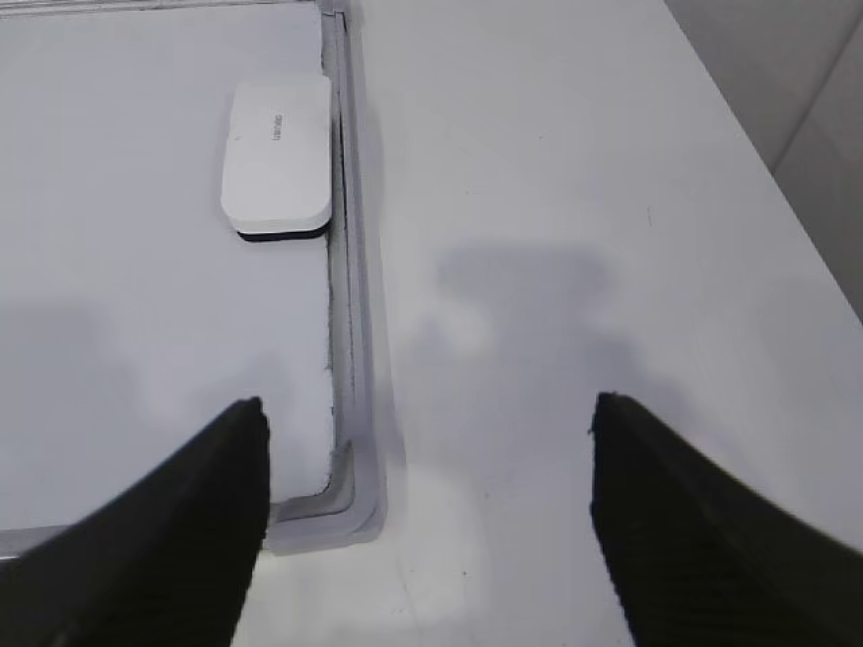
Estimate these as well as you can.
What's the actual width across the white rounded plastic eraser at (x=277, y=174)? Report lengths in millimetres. 61 millimetres
